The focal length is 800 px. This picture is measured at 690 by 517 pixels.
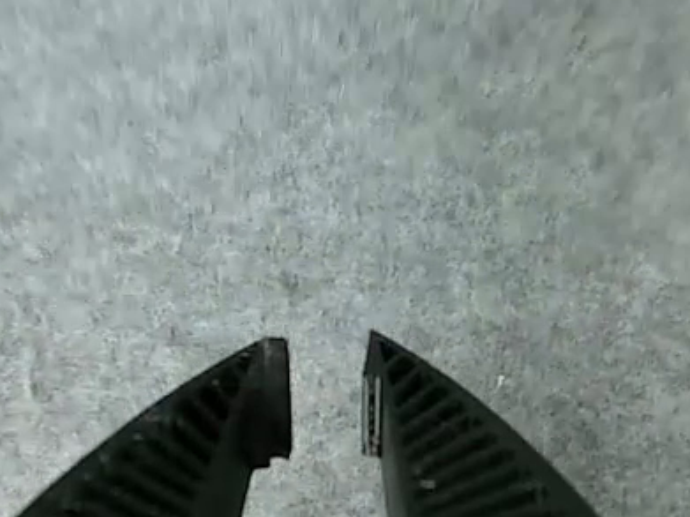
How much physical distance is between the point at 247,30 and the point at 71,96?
0.050 metres

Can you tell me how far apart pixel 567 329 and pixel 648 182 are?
0.046 m

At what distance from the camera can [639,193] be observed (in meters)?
0.226

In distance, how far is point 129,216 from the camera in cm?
21.6

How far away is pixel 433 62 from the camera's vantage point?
0.714 feet

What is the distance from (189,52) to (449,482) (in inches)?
5.92

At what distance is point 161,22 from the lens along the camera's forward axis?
0.211 m

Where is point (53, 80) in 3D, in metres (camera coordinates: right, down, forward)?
(-0.078, -0.047, 0.211)

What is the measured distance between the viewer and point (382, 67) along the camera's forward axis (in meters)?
0.217

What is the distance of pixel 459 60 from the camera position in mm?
218

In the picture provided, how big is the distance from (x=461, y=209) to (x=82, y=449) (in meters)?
0.124

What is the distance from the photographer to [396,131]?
0.718 feet

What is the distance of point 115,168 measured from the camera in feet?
0.703

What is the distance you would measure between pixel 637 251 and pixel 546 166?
1.39 inches

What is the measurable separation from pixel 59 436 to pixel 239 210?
0.080 meters

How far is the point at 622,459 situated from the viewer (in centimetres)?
23.5

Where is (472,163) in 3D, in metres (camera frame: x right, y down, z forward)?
(0.035, -0.026, 0.221)

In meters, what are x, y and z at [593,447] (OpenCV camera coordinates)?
(0.071, 0.054, 0.234)
